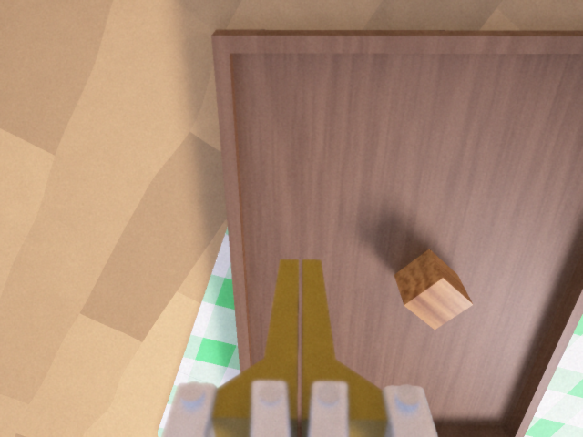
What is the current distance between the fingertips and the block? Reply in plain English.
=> The Euclidean distance from the gripper fingertips to the block is 127 mm.
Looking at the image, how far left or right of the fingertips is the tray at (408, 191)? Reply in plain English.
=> Measured sideways from the fingers, the position of the tray is 55 mm right.
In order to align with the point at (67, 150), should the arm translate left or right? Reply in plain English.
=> For alignment with the point at (67, 150), the direction of travel is left.
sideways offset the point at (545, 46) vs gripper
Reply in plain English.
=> The side offset from the fingertips to the point at (545, 46) works out to 98 mm right.
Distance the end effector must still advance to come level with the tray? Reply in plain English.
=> The gripper's remaining advance to be level with the tray is 102 mm.
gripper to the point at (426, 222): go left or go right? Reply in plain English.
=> Relative to the end effector, the point at (426, 222) falls on the right.
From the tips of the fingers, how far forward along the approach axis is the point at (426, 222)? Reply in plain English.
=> Along the tool axis, the point at (426, 222) sits beyond the tool tip by 102 mm.
